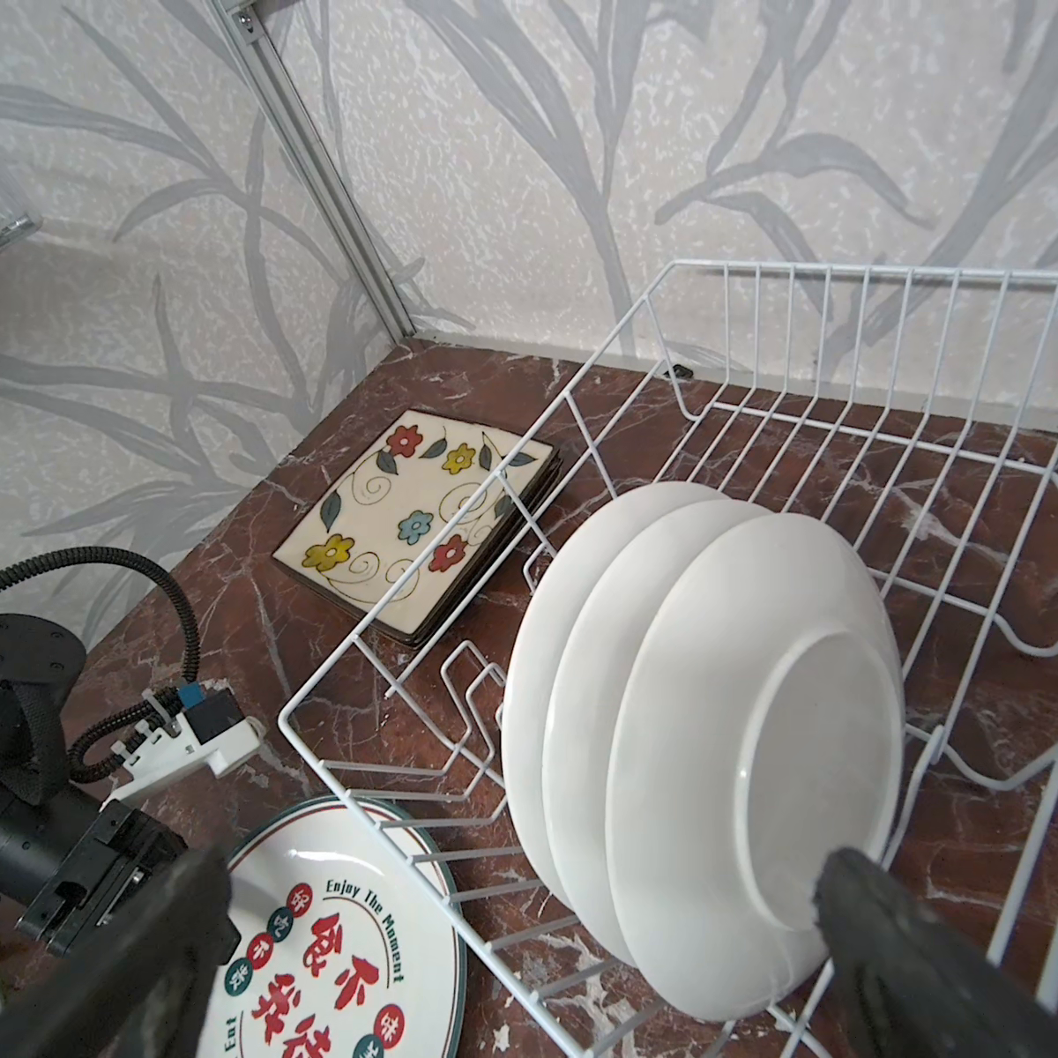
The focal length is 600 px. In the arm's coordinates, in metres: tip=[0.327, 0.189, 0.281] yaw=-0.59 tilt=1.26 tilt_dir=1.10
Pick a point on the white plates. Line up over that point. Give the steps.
White plates: pixel (741, 732)
Going straight down, the gripper lands at: (710, 1053)
Gap right in the picture ≈ 0.045 m
Gap up in the picture ≈ 0.071 m
Picture right, in the arm's axes = (cos(yaw), sin(yaw)) = (cos(-0.59), sin(-0.59)) = (0.831, -0.556)
Picture up, in the arm's axes = (-sin(yaw), cos(yaw)) = (0.556, 0.831)
Move = gap right × picture right + gap up × picture up = 0.045 × (0.831, -0.556) + 0.071 × (0.556, 0.831) = (0.077, 0.034) m
Goal = tip + move = (0.327, 0.189) + (0.077, 0.034) = (0.404, 0.223) m
Length of the move = √(0.077² + 0.034²) = 0.084 m
Lined up before moving (within 0.02 m)? 0.084 ≥ 0.02, so no
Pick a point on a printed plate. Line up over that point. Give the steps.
Printed plate: pixel (330, 961)
Going straight down, the gripper lands at: (710, 1053)
Gap right in the picture ≈ -0.215 m
Gap up in the picture ≈ 0.048 m
Picture right, in the arm's axes = (cos(yaw), sin(yaw)) = (cos(-0.59), sin(-0.59)) = (0.831, -0.556)
Picture up, in the arm's axes = (-sin(yaw), cos(yaw)) = (0.556, 0.831)
Move = gap right × picture right + gap up × picture up = -0.215 × (0.831, -0.556) + 0.048 × (0.556, 0.831) = (-0.152, 0.159) m
Goal = tip + move = (0.327, 0.189) + (-0.152, 0.159) = (0.175, 0.348) m
Length of the move = √((-0.152)² + 0.159²) = 0.220 m
Lined up before moving (within 0.02 m)? 0.220 ≥ 0.02, so no
